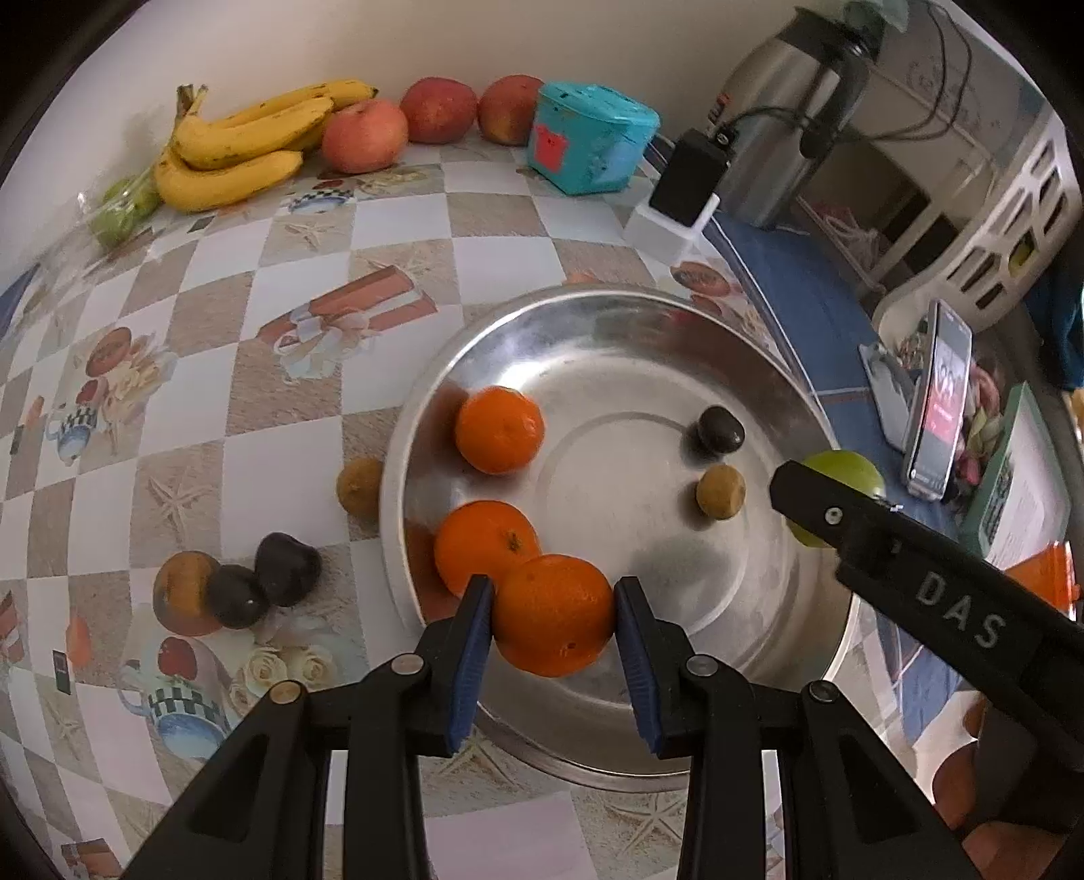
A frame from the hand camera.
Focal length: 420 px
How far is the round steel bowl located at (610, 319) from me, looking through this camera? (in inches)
8.1
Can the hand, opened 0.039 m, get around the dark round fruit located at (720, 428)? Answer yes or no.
yes
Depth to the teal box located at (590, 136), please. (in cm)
22.8
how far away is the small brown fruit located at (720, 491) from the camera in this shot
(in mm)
184
